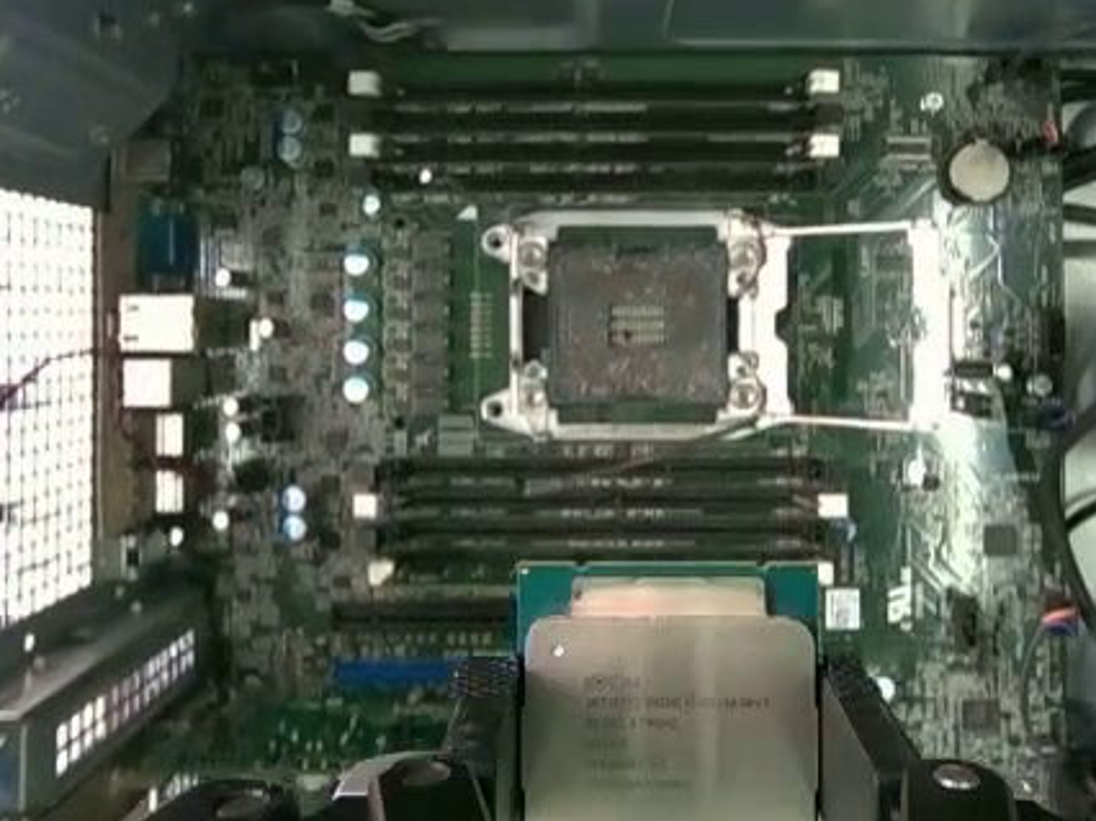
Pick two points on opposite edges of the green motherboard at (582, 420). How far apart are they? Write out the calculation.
True span ≈ 27.5 cm
Opposite edges: (220, 418), (1049, 424)
Span in pixels = √((1049 - 220)² + (424 - 418)²) = 829 px
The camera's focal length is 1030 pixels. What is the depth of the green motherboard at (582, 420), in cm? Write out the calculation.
Depth = focal length · true span / span in pixels = 1030 · 27.5 / 829 = 34.2 cm
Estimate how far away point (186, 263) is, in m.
0.338
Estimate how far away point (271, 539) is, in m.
0.340
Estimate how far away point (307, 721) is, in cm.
30.1
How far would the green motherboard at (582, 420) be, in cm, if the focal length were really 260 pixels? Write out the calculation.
Depth = focal length · true span / span in pixels = 260 · 27.5 / 829 = 8.6 cm
